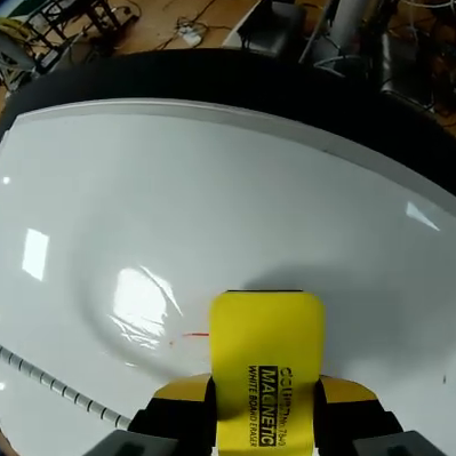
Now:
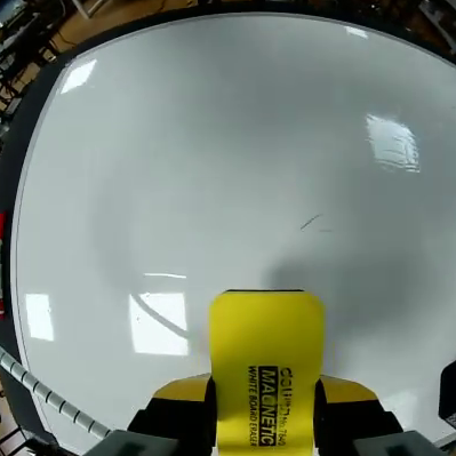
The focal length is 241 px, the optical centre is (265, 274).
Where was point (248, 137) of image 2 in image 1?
[99, 398]
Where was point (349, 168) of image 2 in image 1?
out of view
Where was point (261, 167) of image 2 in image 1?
[108, 426]
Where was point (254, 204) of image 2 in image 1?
hidden
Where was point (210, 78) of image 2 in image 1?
[70, 294]
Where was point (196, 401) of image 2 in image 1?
on the gripper
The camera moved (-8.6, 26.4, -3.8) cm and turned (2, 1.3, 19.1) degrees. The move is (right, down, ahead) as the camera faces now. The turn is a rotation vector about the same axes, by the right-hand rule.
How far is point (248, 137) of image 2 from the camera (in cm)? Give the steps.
In image 1: (99, 398)
Lens distortion: too large to triangulate
Depth ≈ 17.8 cm
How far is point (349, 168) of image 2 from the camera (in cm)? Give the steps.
In image 1: out of view, so can't triangulate
Depth ≈ 18.1 cm
